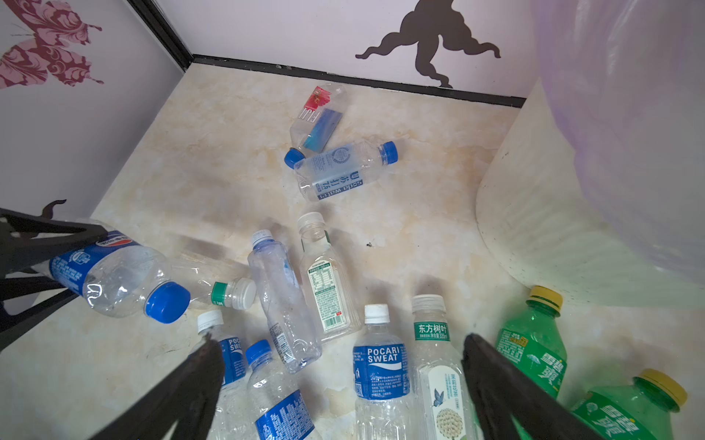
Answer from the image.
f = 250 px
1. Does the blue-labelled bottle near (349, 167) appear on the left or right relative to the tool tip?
Right
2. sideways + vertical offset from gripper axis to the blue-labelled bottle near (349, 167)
0.014 metres right, 0.026 metres down
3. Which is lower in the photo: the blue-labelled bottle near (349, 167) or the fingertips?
The fingertips
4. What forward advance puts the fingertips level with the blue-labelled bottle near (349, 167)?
0.293 metres
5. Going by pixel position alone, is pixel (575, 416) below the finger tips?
Yes
